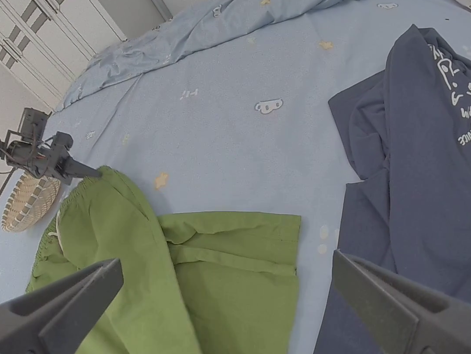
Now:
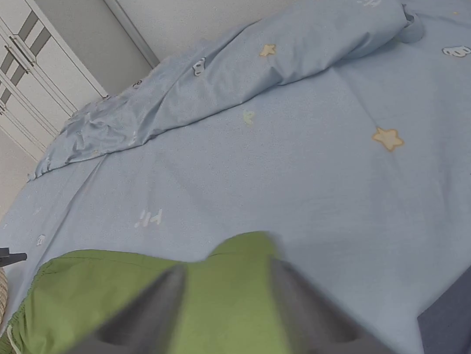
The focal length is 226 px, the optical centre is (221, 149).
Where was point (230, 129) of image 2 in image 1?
[239, 47]
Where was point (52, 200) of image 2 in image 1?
[93, 113]
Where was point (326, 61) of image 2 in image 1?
[301, 9]
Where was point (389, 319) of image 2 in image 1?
[315, 104]
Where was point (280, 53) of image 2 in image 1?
[273, 3]
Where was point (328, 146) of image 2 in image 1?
[294, 50]
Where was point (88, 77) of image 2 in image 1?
[109, 23]
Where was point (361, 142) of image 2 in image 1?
[311, 47]
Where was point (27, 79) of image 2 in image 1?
[48, 26]
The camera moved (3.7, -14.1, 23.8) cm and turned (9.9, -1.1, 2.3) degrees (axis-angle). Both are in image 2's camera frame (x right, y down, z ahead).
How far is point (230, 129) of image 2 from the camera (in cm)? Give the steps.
Match in image 1: (239, 47)
Lens distortion: too large to triangulate
Depth by eye: about 38.5 cm
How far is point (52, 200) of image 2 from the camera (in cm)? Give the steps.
Match in image 1: (93, 113)
Lens distortion: too large to triangulate
Depth by eye: about 60.2 cm
